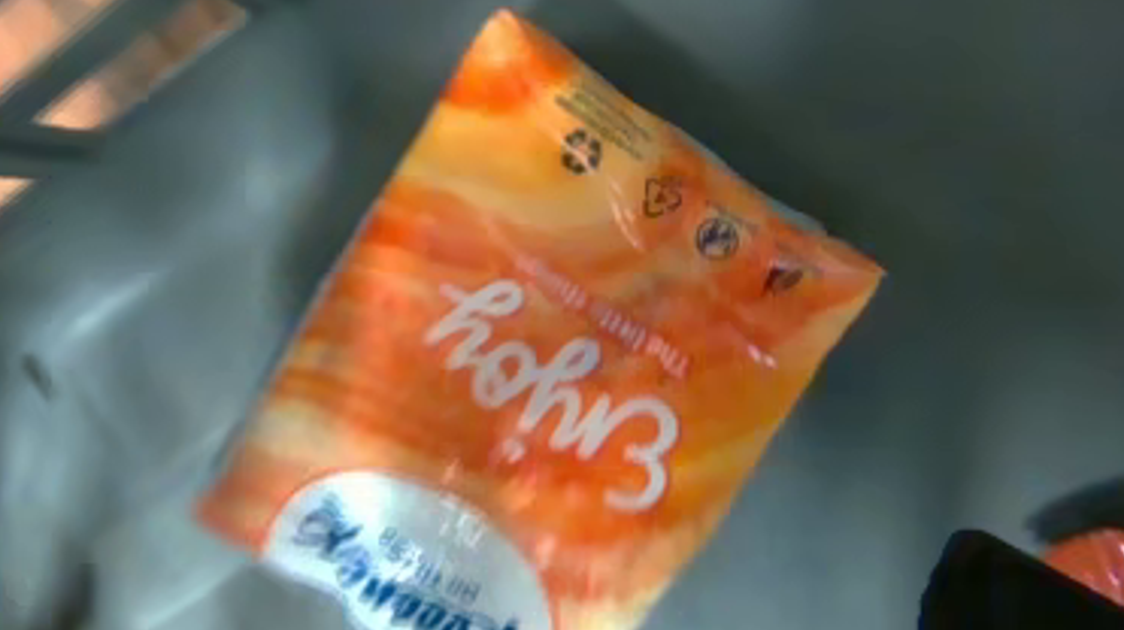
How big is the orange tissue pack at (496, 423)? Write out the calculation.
Actual size ≈ 6.8 cm
Opposite edges: (355, 626), (694, 142)
Size in pixels = √((694 − 355)² + (626 − 142)²) = 591 px
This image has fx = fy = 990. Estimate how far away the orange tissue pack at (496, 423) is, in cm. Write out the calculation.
Distance = focal length × actual size ÷ size in pixels = 990 × 6.8 ÷ 591 = 11.4 cm
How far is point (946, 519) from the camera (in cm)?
13.4
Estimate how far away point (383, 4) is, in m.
0.130
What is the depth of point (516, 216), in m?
0.107
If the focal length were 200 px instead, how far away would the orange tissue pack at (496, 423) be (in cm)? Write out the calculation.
Distance = focal length × actual size ÷ size in pixels = 200 × 6.8 ÷ 591 = 2.3 cm
